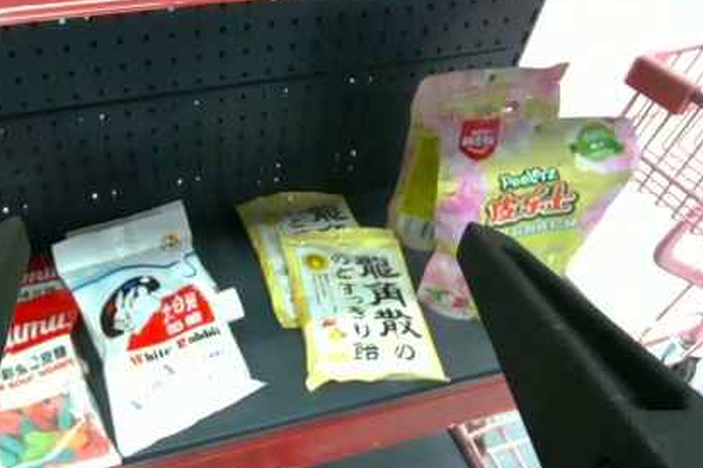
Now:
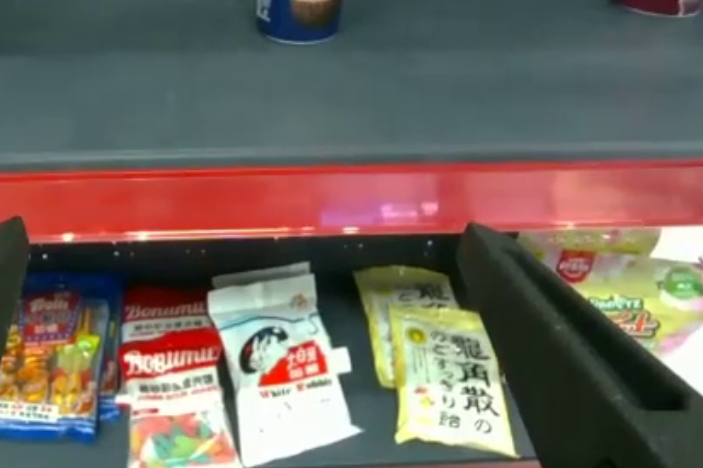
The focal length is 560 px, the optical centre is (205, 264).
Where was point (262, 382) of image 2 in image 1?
[133, 344]
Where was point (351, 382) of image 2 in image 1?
[245, 328]
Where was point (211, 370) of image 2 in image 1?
[64, 340]
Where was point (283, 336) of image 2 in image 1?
[154, 285]
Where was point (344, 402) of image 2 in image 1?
[239, 353]
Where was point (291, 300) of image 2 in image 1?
[161, 242]
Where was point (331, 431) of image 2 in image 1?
[227, 391]
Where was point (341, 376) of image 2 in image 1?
[232, 324]
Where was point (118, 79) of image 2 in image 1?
out of view
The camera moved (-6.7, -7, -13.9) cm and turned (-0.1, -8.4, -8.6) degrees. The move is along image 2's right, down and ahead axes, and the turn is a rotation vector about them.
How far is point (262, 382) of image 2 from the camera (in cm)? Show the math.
Same point in image 1: (133, 344)
Lens distortion: small
With the camera's turn undone = (133, 344) rotated by (0.1, 8.4, 8.6) degrees = (204, 337)
Parallax in x = 204 − 262 = -58 px
Pixels from centre = 204 − 205 = -1 px
Depth = (focal length × move right − pixels from centre × move ahead) ÷ parallax = (560 × (-6.7) − (-1) × (-13.9)) ÷ (-58) = (-3752 − 13.9) ÷ (-58) = -3765.9 ÷ (-58) = 64.9 cm
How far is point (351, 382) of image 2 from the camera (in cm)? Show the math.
Same point in image 1: (245, 328)
Lens distortion: small
With the camera's turn undone = (245, 328) rotated by (0.1, 8.4, 8.6) degrees = (318, 340)
Parallax in y = 340 − 382 = -42 px
Pixels from centre = 340 − 264 = 76 px
Depth = (focal length × move down − pixels from centre × move ahead) ÷ parallax = (560 × (-7) − 76 × (-13.9)) ÷ (-42) = (-3920 − (-1056.4)) ÷ (-42) = -2863.6 ÷ (-42) = 68.2 cm
